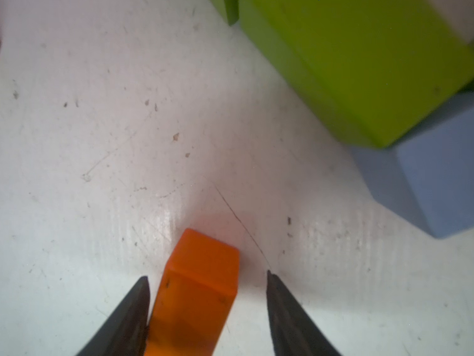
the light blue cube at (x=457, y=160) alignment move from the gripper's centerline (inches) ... right by 2.8; up by 2.4
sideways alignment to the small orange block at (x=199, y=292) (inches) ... left by 0.2
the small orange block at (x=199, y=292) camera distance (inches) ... 3.2
